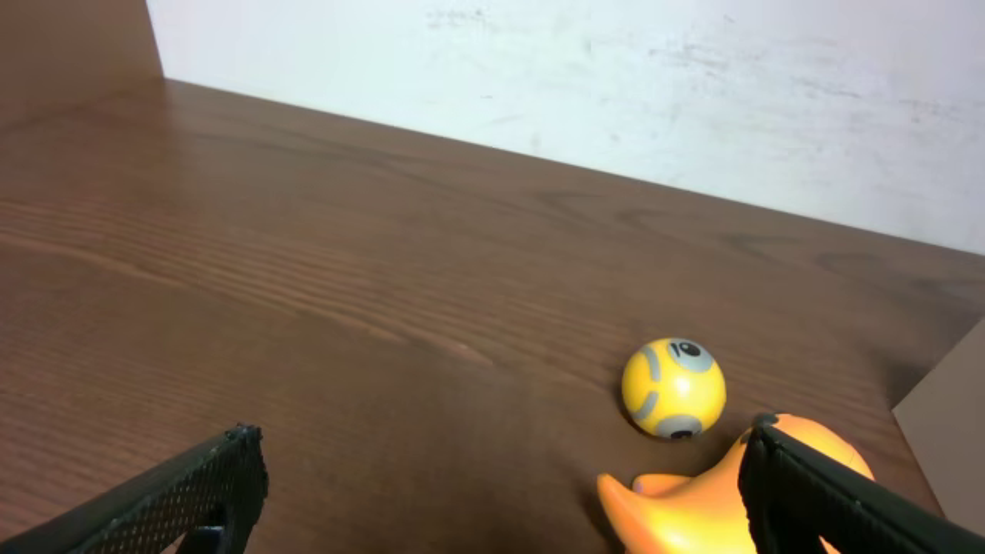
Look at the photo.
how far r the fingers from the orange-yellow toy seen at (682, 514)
14.6 cm
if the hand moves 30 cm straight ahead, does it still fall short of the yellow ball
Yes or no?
no
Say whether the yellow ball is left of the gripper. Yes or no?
no
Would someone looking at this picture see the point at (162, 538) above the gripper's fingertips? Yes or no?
no
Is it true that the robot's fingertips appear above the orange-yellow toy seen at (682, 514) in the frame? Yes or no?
yes
